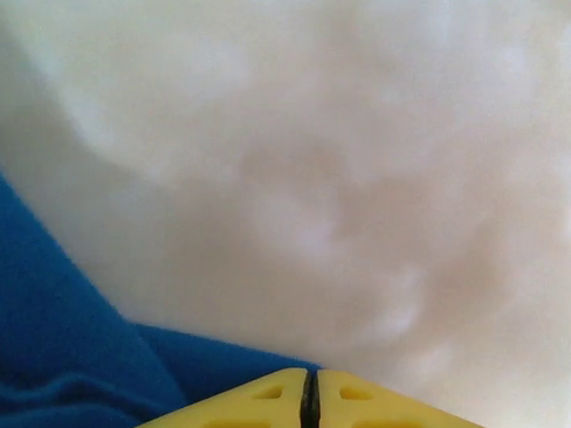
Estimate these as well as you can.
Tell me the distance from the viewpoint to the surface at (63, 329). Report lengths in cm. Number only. 8.2
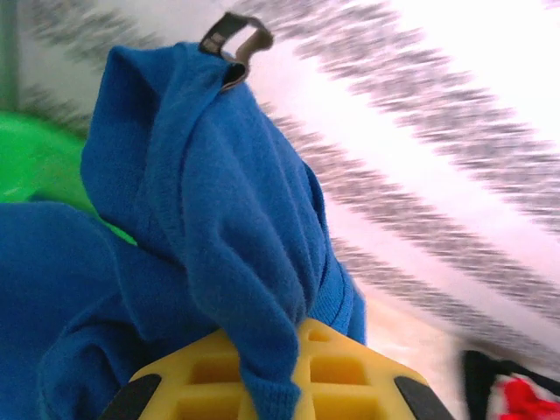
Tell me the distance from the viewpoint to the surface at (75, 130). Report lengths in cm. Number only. 41.3
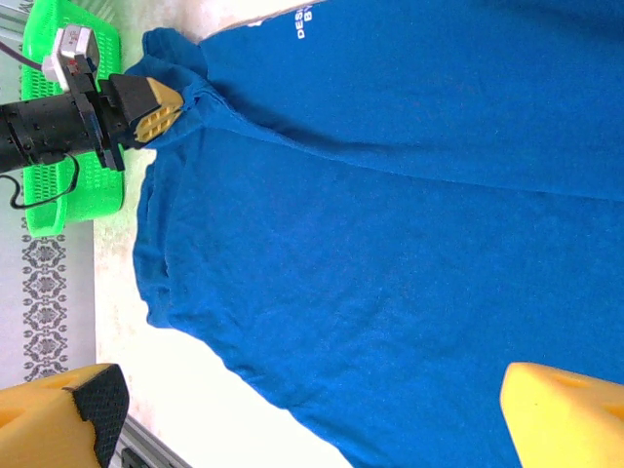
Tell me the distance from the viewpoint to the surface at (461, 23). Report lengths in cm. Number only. 21.9
